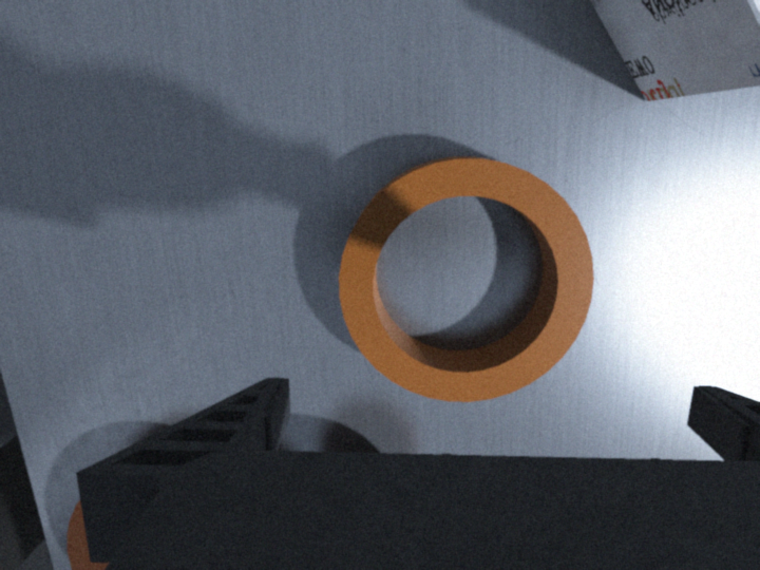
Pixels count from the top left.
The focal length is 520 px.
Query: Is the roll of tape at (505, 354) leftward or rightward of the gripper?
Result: right
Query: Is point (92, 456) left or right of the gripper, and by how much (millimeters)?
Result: 185 millimeters to the left
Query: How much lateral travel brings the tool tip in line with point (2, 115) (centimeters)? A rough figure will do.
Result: 20 centimeters to the left
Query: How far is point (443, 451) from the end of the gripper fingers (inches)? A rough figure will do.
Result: 5 inches
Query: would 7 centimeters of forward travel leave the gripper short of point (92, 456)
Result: yes
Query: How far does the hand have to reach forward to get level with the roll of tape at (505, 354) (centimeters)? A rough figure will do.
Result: 8 centimeters
